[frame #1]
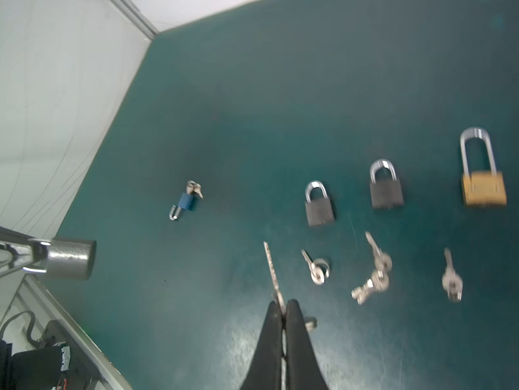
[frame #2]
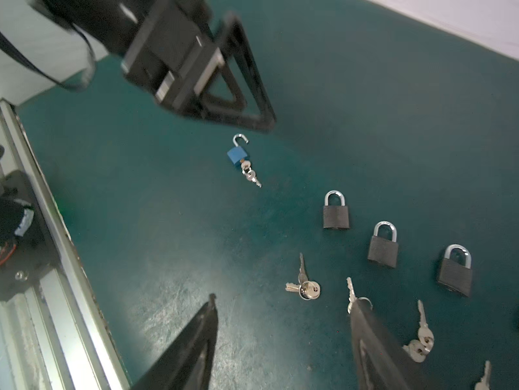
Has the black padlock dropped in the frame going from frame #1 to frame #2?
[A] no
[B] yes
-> B
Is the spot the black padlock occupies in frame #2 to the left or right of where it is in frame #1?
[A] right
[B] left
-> A
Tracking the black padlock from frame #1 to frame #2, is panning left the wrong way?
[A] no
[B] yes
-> B
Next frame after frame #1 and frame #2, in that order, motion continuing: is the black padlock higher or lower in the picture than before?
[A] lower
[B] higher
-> A
